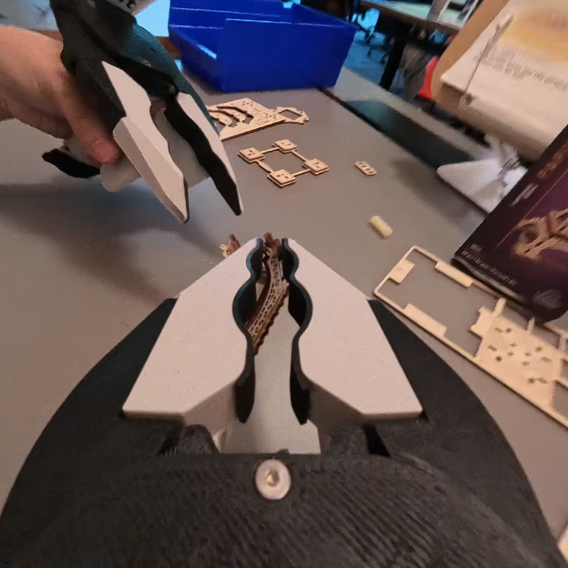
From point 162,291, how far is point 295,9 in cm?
74.4

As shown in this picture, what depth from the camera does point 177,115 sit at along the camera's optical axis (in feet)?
0.701

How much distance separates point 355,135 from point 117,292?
425mm

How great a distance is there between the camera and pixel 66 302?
20.2 centimetres

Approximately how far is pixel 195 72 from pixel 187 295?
0.615m

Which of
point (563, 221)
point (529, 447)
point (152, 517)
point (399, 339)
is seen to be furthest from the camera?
point (563, 221)

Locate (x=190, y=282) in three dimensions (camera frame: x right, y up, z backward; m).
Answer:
(-0.074, 0.002, -0.232)

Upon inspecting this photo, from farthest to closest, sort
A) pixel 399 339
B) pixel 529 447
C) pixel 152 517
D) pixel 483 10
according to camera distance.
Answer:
pixel 483 10
pixel 529 447
pixel 399 339
pixel 152 517

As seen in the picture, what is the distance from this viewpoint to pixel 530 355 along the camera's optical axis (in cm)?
24.7

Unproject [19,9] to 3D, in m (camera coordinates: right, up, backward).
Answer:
(-0.522, 0.542, -0.544)

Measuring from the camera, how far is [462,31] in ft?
1.105

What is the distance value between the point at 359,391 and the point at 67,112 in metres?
0.235

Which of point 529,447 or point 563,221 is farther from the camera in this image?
point 563,221

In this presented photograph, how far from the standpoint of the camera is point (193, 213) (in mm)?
285

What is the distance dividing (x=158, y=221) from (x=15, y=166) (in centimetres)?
16.0

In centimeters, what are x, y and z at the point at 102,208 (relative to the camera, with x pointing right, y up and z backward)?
(-16.7, 7.0, -26.7)

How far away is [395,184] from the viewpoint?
1.286 ft

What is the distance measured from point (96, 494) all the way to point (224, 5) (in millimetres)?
785

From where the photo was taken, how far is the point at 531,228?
267mm

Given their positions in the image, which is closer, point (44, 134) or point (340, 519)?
point (340, 519)

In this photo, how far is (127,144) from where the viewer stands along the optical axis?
0.551 feet

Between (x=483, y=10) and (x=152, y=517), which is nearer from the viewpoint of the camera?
(x=152, y=517)

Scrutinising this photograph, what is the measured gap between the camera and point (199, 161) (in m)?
0.227
